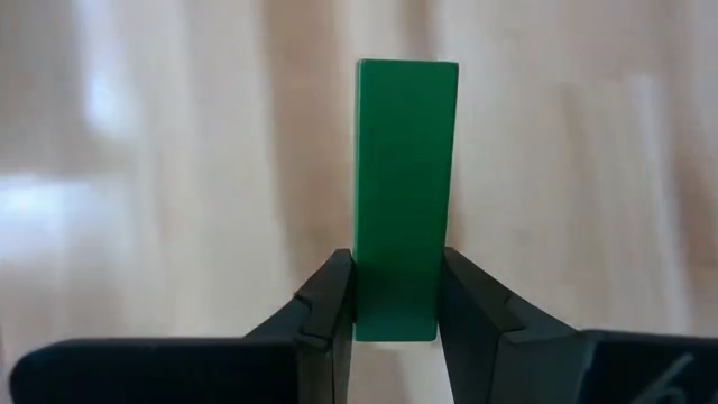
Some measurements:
> How far off is the green bar block located at (405, 89) from whoever took this picture? Report lengths in centimetres. No need to be exact. Just the number.
8
> Could you tell me whether the green bar block located at (405, 89) would fit into a gap 1 centimeter wide? Answer yes or no.
No
> How long is the green bar block located at (405, 89) physically? Report lengths in centimetres. No need to be exact. Just the number.
7
